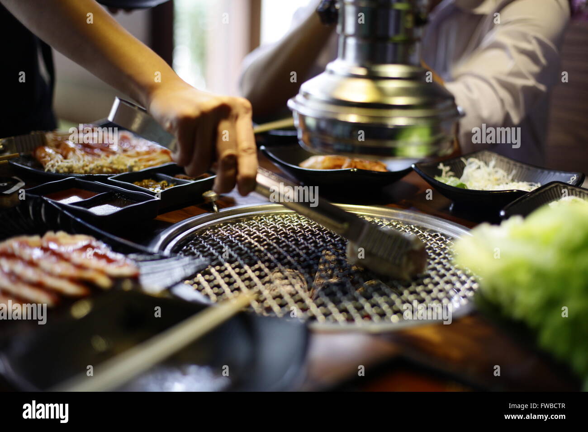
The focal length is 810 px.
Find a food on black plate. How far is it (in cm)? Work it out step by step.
Location: (99, 153)
Endpoints: (33, 152), (170, 153)
Apparent size = sqrt((170 - 33)**2 + (153 - 152)**2) = 137 px
Actual size ~ 16.1 cm
Depth = focal length * actual size / apparent size = 810 * 16.1 / 137 = 95.2 cm
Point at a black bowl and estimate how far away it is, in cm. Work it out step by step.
Location: (329, 176)
Endpoints: (261, 150), (399, 179)
Apparent size = sqrt((399 - 261)**2 + (179 - 150)**2) = 141 px
Actual size ~ 15.1 cm
Depth = focal length * actual size / apparent size = 810 * 15.1 / 141 = 86.7 cm
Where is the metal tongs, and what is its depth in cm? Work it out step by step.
Location: (324, 213)
Endpoints: (112, 107), (423, 269)
Apparent size = sqrt((423 - 112)**2 + (269 - 107)**2) = 351 px
Actual size ~ 29.8 cm
Depth = focal length * actual size / apparent size = 810 * 29.8 / 351 = 68.8 cm
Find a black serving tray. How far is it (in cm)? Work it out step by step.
Location: (41, 174)
Endpoints: (15, 169), (172, 162)
Apparent size = sqrt((172 - 15)**2 + (169 - 162)**2) = 157 px
Actual size ~ 16.9 cm
Depth = focal length * actual size / apparent size = 810 * 16.9 / 157 = 87.2 cm
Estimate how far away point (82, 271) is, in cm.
61.7
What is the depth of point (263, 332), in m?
0.59
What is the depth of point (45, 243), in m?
0.65
